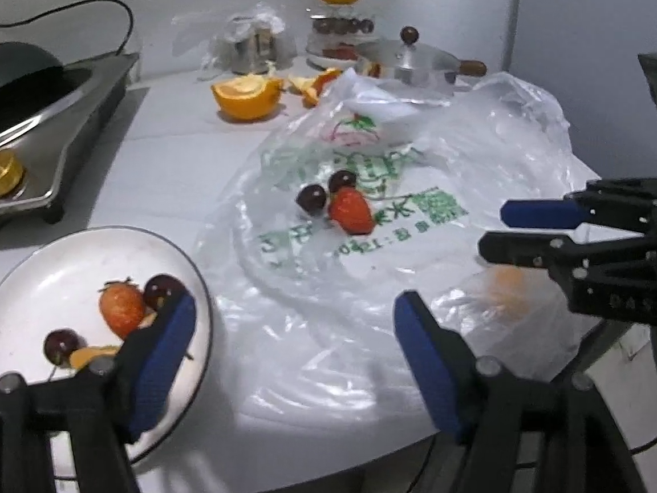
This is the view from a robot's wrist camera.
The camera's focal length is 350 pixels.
1. If I exchange the positions of the peeled orange segment at pixel 244,97 and the red strawberry at pixel 349,208, which way does the red strawberry at pixel 349,208 travel in this photo, right or left?
Left
2. To switch this shot from landscape to portrait, suppose you rotate it a quarter turn to the right, clockwise. Would the peeled orange segment at pixel 244,97 then sit below or above the red strawberry at pixel 349,208?
Above
3. If a marble started at the round white plate at pixel 52,291 and rolled straight toward the left edge of the photo, would it cross the photo's centre line?
No
